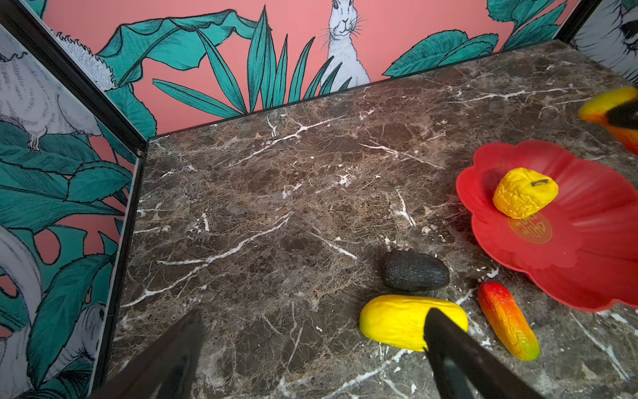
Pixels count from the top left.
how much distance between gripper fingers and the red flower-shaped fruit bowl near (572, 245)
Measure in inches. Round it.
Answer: 17 in
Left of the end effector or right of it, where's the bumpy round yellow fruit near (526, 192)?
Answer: Right
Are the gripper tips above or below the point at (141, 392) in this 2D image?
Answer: Above
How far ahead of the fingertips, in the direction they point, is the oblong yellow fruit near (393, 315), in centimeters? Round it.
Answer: 12 cm
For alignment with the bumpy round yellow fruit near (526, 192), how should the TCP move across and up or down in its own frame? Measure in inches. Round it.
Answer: Right: 12 in / down: 2 in
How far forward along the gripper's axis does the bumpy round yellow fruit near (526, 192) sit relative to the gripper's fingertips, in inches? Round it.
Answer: 9 in
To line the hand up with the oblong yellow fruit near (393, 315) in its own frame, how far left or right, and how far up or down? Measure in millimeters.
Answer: Right: 96 mm / down: 153 mm
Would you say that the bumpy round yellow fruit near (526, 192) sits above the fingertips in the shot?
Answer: Yes
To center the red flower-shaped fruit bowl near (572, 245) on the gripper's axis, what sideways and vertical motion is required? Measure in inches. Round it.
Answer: Right: 15 in / down: 5 in
